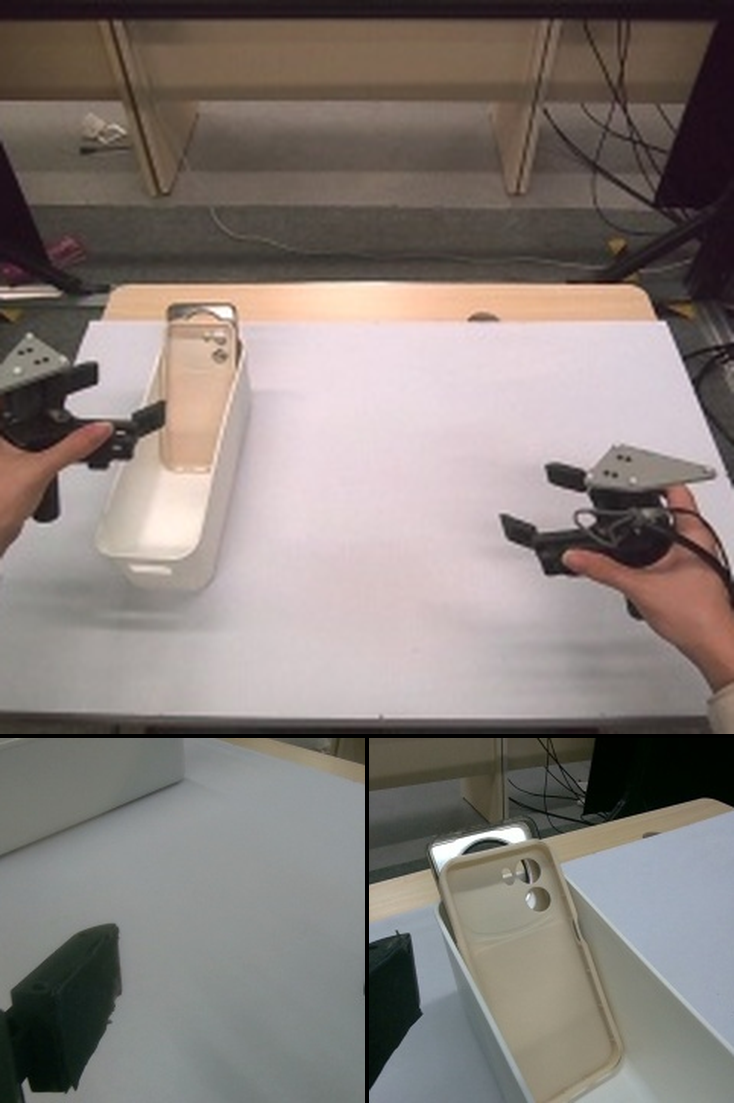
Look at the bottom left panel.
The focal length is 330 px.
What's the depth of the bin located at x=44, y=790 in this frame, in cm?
32.6 centimetres
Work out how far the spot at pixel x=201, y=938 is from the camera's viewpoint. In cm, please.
23.7 centimetres
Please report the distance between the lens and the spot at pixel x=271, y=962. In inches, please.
8.4 inches
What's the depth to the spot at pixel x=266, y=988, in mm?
202 millimetres
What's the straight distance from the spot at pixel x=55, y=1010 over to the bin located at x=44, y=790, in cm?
31.5 centimetres
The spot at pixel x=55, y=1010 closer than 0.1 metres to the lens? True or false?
true
